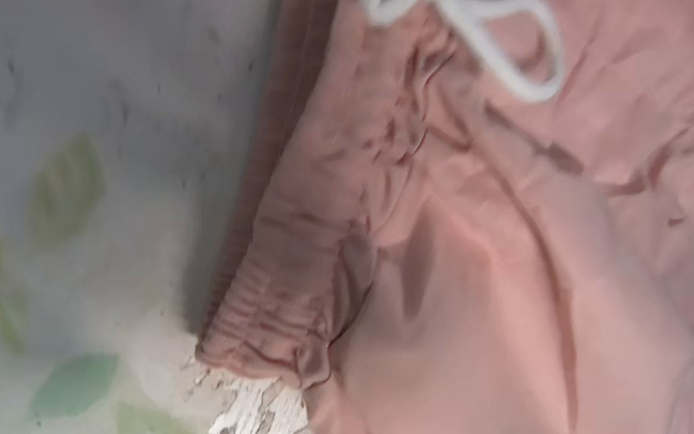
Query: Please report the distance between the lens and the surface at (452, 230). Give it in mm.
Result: 166 mm, roughly.
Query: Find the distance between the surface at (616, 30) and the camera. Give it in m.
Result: It's roughly 0.192 m from the lens.
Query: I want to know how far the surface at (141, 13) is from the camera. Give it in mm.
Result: I'd say 126 mm.
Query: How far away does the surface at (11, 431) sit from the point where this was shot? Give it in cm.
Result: It's roughly 11.1 cm from the lens.
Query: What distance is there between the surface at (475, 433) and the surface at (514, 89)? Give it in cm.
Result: That's roughly 12.4 cm.
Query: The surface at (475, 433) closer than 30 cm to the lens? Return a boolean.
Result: True
